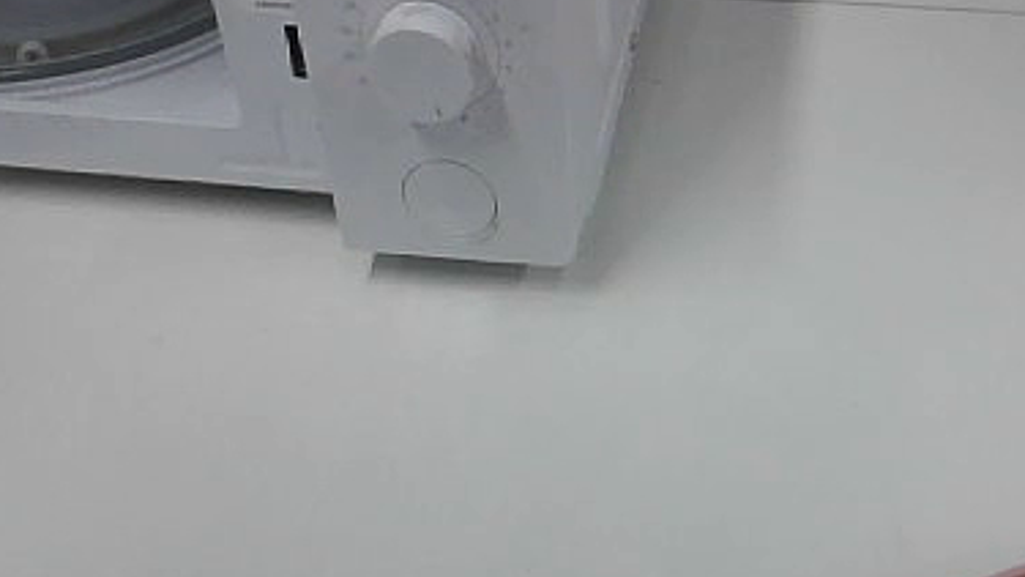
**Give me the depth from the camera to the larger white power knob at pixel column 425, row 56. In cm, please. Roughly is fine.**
Relative to the camera, the larger white power knob at pixel column 425, row 56 sits at a depth of 45 centimeters.

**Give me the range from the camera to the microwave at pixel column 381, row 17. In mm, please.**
The distance between the lens and the microwave at pixel column 381, row 17 is 456 millimeters.

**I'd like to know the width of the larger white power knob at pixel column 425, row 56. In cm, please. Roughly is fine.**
The larger white power knob at pixel column 425, row 56 measures 4 centimeters across.

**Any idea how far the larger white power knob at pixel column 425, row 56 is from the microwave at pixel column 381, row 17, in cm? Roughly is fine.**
As the crow flies, the larger white power knob at pixel column 425, row 56 to the microwave at pixel column 381, row 17 is 2 centimeters.

